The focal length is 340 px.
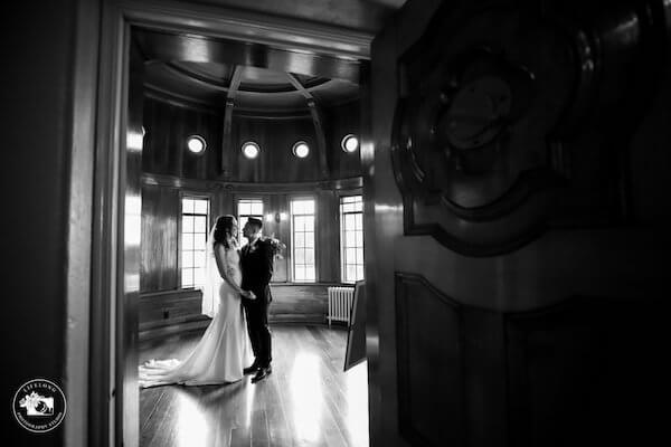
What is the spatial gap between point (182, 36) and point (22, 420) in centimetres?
129

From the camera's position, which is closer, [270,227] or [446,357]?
[446,357]

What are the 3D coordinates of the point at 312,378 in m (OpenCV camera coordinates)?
(-0.24, 1.64, 3.63)

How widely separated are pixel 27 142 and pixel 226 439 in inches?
88.6

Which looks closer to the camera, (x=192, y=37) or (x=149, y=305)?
(x=192, y=37)

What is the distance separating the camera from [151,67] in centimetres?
519

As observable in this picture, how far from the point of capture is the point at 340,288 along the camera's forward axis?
243 inches

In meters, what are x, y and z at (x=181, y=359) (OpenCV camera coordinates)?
(-2.00, 1.77, 4.47)

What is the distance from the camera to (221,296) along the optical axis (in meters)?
3.76

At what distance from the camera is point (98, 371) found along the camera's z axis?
1035mm

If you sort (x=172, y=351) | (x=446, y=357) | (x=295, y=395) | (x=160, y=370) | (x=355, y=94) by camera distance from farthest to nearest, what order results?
1. (x=355, y=94)
2. (x=172, y=351)
3. (x=160, y=370)
4. (x=295, y=395)
5. (x=446, y=357)

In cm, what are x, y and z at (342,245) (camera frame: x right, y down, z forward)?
(14, 42, 655)

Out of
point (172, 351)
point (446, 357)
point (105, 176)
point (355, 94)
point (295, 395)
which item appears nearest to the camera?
point (446, 357)

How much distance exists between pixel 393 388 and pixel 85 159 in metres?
1.18

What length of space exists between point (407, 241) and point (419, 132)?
1.05ft

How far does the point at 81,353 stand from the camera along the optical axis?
1010 mm

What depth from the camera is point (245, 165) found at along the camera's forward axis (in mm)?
6684

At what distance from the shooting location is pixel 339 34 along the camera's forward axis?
128cm

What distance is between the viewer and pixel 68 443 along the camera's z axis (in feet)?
3.18

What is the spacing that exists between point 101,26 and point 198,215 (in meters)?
5.69

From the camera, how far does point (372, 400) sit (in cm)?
131

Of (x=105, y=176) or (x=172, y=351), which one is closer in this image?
(x=105, y=176)

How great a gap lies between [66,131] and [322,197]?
5.66 m
